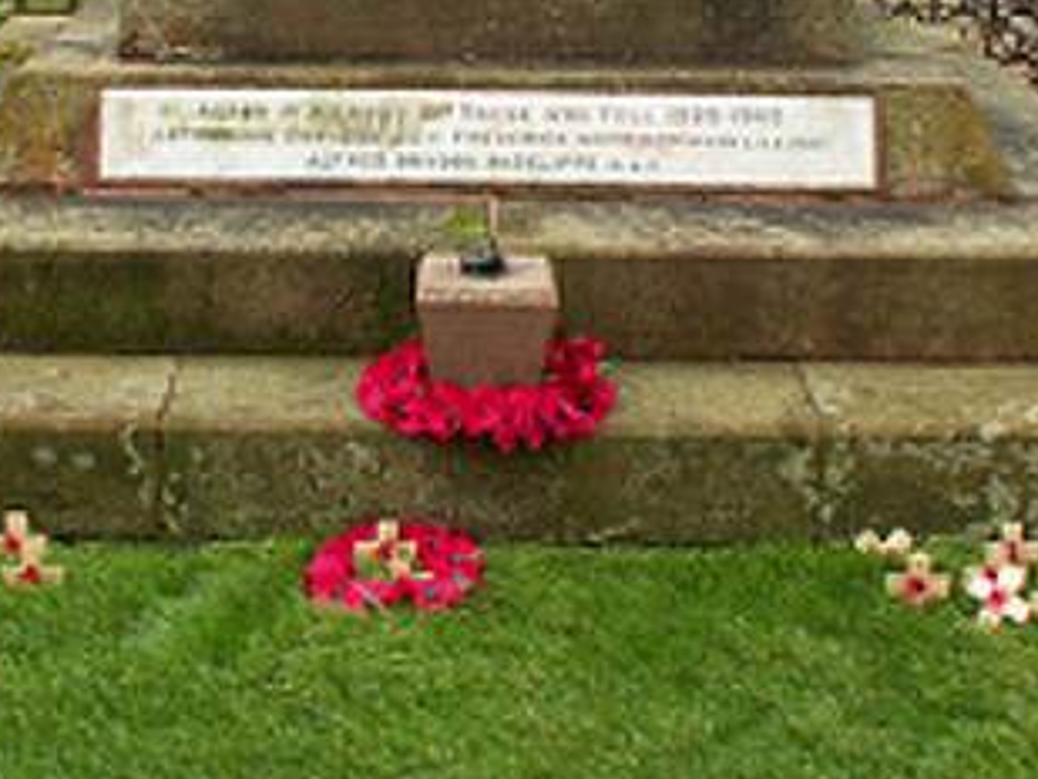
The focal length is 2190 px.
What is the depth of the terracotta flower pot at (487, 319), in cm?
457.8
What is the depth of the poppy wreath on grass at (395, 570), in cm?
448.4
